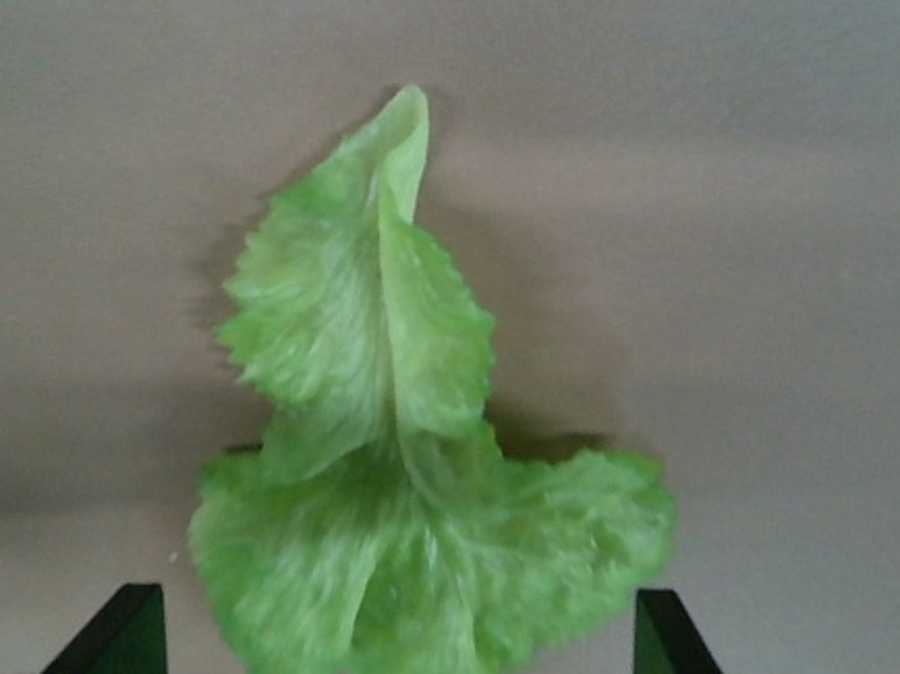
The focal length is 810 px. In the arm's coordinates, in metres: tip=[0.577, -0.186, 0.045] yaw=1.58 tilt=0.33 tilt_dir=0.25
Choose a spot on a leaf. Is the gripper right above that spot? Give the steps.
Leaf: pixel (382, 438)
Spot straight below the gripper: (400, 495)
Error right in the picture ≈ -0.004 m
Error up in the picture ≈ 0.016 m
Picture right, in the arm's axes = (cos(yaw), sin(yaw)) = (cos(1.58), sin(1.58)) = (-0.009, 1.000)
Picture up, in the arm's axes = (-sin(yaw), cos(yaw)) = (-1.000, -0.009)
Move = error right × picture right + error up × picture up = -0.004 × (-0.009, 1.000) + 0.016 × (-1.000, -0.009) = (-0.016, -0.004) m
Target = tip + move = (0.577, -0.186) + (-0.016, -0.004) = (0.561, -0.190) m
Length of the move = √((-0.016)² + (-0.004)²) = 0.016 m
Lined up (within 0.02 m)? 0.016 < 0.02, so yes
